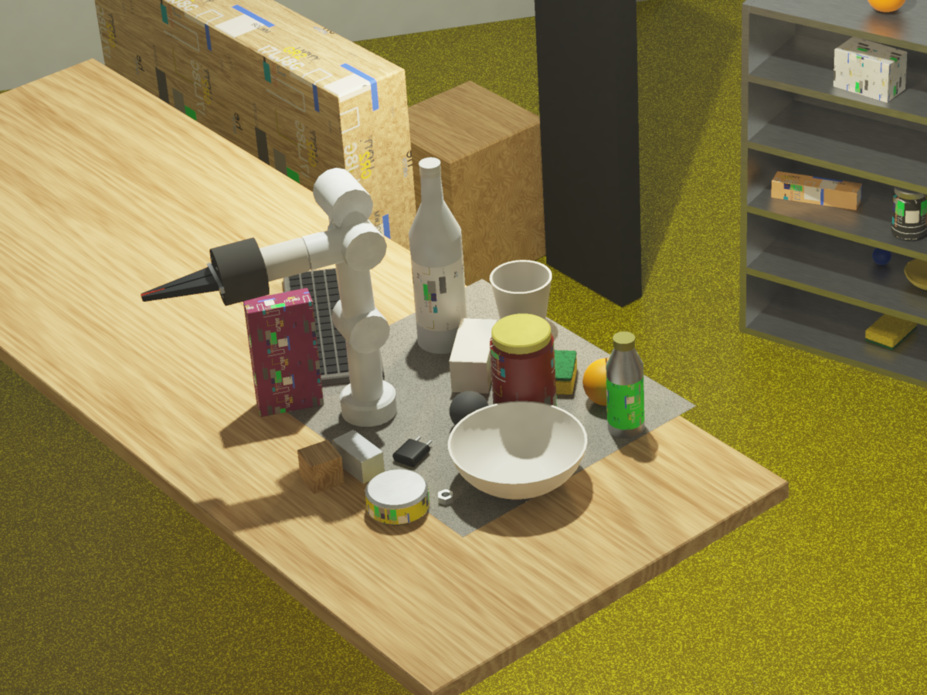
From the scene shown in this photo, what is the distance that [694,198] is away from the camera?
549.5 centimetres

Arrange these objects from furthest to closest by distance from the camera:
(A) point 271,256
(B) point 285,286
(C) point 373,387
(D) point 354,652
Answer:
(D) point 354,652 > (B) point 285,286 > (C) point 373,387 > (A) point 271,256

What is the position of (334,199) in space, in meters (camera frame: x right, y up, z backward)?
(-0.171, 0.196, -3.119)

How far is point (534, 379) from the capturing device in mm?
3240

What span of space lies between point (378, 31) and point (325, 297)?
110.05 inches

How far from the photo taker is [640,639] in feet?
13.864

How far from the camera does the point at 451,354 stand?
337.0 cm

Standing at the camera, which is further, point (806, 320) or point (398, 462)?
point (806, 320)

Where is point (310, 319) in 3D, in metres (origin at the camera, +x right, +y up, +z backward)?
(-0.214, 0.039, -3.297)

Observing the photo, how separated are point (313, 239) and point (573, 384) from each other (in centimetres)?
47.9

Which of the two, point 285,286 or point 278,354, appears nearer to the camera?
point 278,354

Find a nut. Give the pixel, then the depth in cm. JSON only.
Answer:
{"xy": [446, 497], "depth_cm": 316.7}

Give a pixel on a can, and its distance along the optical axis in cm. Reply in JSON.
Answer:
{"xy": [397, 497], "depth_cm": 313.3}

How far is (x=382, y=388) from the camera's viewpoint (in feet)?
10.912

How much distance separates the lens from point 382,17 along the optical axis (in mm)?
6256

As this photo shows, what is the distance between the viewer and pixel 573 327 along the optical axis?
5.075m

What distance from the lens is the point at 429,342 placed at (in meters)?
3.467

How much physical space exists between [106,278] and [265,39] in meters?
0.754

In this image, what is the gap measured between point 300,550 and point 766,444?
178.1cm
